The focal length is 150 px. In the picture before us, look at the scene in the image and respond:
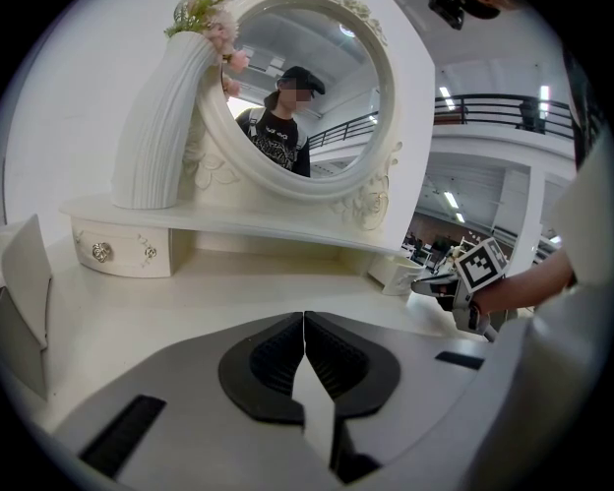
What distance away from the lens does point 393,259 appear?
36.2 centimetres

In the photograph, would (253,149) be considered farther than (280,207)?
No

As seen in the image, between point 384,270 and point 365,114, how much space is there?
3612 millimetres

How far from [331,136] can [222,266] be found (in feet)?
13.920

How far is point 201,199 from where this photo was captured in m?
0.230

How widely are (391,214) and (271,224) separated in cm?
44.9

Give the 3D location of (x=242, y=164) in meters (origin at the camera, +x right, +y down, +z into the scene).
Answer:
(-0.113, -0.143, 0.230)

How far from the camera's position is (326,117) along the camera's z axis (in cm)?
327.2

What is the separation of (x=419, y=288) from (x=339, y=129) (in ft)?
13.351

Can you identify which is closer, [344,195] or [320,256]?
[344,195]

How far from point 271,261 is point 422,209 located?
6281 mm

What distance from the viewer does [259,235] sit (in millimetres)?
186

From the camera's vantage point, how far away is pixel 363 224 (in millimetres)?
432

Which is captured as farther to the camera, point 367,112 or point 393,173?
point 367,112

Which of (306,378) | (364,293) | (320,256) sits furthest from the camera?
(320,256)

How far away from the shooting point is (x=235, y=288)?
0.634 ft

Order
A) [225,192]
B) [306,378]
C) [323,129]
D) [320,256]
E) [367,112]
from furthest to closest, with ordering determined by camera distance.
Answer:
[323,129], [367,112], [320,256], [225,192], [306,378]

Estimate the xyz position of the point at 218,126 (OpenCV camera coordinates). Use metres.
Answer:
(-0.145, -0.199, 0.184)

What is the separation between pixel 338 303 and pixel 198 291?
0.209 meters

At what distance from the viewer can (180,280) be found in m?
0.162

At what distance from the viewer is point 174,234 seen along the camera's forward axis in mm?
156

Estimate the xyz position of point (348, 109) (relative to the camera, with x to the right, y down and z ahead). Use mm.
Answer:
(979, -3127, 2641)

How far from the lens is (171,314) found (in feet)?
0.376
